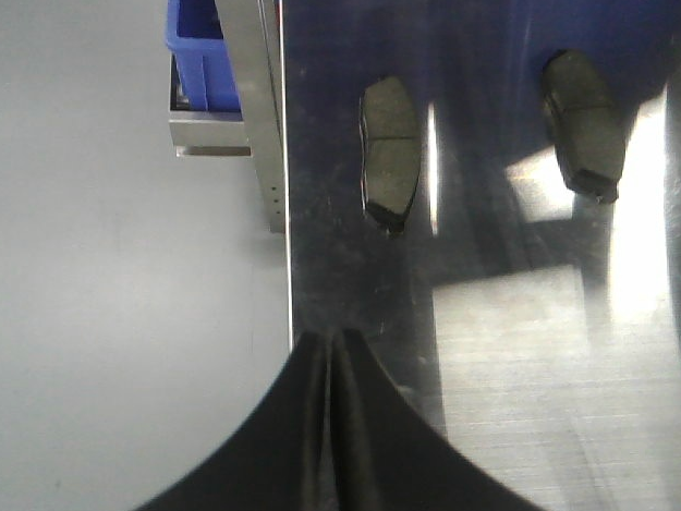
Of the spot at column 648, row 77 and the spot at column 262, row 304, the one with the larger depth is the spot at column 262, row 304.
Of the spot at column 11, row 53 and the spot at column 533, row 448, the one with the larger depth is the spot at column 11, row 53.
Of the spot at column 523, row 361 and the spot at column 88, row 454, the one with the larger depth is the spot at column 88, row 454.
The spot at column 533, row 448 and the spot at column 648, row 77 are 25 cm apart.
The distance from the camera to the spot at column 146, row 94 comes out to 130 cm.
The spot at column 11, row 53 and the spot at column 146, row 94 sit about 38 cm from each other.
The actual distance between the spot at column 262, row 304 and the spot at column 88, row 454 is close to 41 cm.
